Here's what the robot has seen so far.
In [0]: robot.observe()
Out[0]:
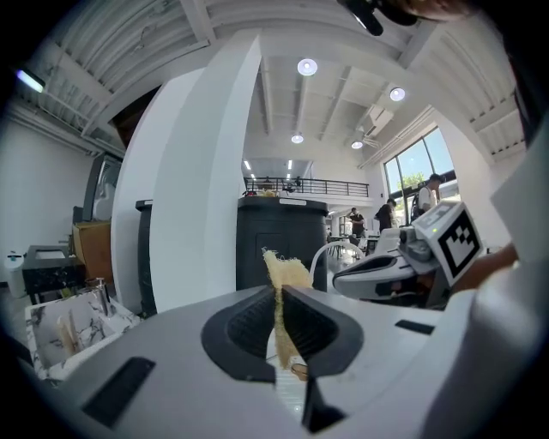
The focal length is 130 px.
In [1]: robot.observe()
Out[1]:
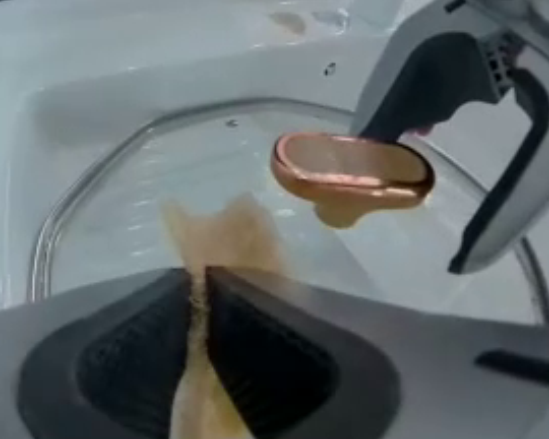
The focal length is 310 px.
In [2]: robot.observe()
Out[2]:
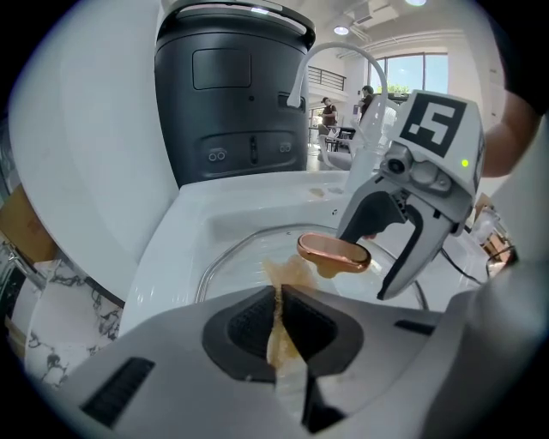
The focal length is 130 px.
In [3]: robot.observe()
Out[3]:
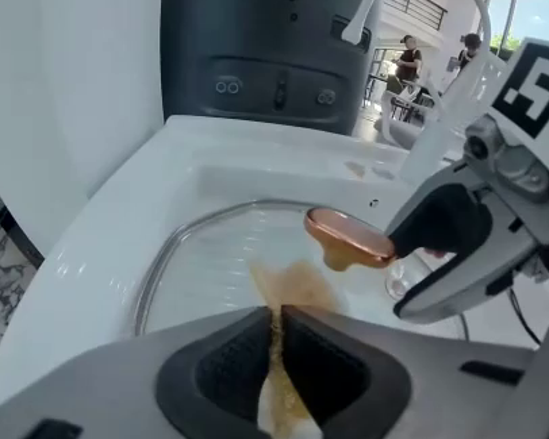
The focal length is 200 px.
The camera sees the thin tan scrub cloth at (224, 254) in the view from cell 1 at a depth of 0.13 m.
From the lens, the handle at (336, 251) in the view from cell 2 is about 0.11 m away.
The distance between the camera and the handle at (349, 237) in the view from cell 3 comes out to 0.14 m.
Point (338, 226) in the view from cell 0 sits 5.79 m from the camera.
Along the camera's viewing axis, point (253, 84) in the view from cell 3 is 0.38 m out.
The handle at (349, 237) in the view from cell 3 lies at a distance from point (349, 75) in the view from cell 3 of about 0.48 m.
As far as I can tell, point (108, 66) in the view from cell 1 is 0.18 m from the camera.
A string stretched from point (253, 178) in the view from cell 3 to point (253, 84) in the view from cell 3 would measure 0.25 m.
